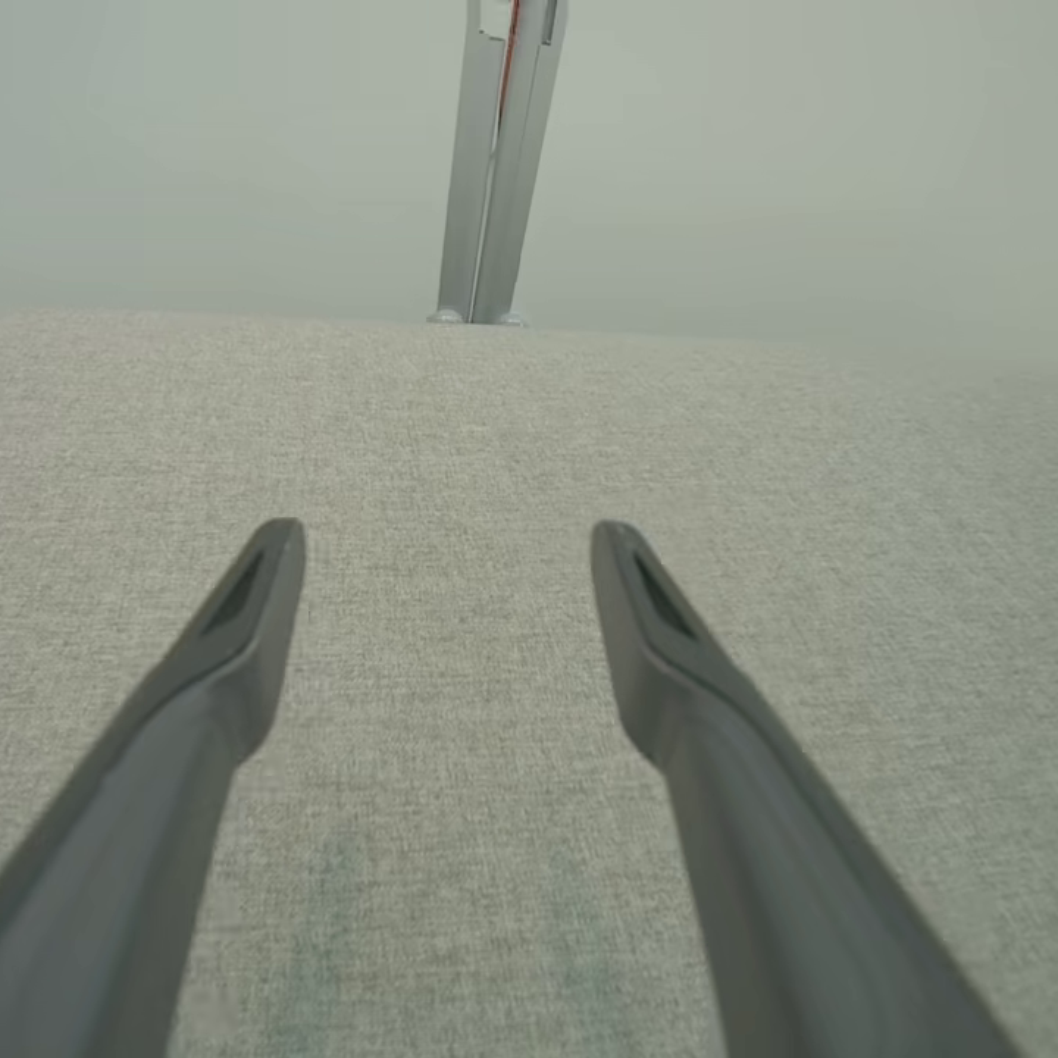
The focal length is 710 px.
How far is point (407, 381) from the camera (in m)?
0.309
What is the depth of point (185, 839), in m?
0.067
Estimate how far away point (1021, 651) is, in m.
0.213
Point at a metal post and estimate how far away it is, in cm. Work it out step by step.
Location: (501, 163)
Endpoints: (452, 155), (539, 165)
Size in the image = sqrt((539 - 452)^2 + (165 - 155)^2) = 88 px
Actual size: about 7.4 cm
Distance from the camera = focal length * actual size / size in the image = 710 * 7.4 / 88 = 59.7 cm
